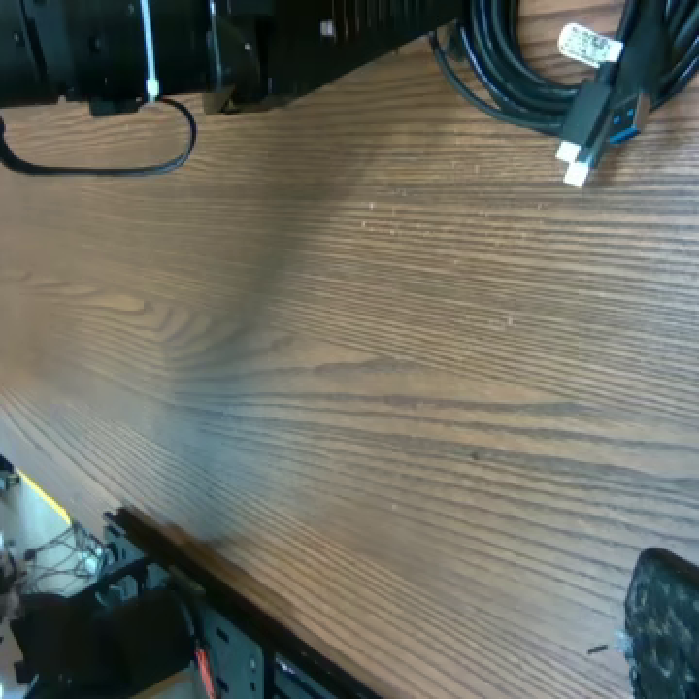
The coil at (585, 57): lateral and vertical shift needed to align the TCP?
(1) left by 0.092 metres, up by 0.073 metres
(2) right by 0.092 metres, up by 0.073 metres
(3) left by 0.092 metres, down by 0.073 metres
(4) right by 0.092 metres, down by 0.073 metres
Answer: 2
How far into the scene is the coil at (585, 57), counting from the camera?
(1) 0.124 metres
(2) 0.224 metres
(3) 0.406 metres
(4) 0.735 metres
Answer: 2
